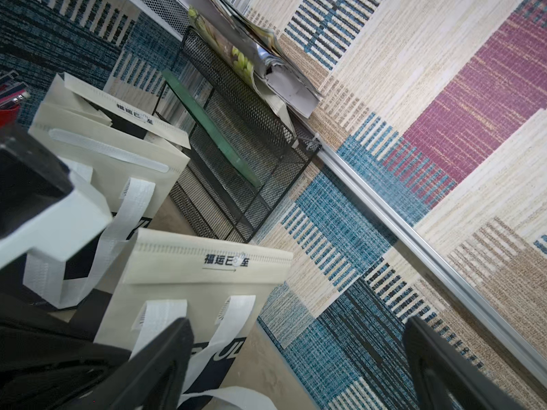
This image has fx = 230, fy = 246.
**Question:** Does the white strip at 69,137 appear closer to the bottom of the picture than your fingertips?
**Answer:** no

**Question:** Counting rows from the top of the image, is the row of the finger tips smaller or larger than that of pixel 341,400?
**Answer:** smaller

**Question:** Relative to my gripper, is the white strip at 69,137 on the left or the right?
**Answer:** left

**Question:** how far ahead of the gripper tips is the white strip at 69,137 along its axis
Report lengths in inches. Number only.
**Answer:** 5.2

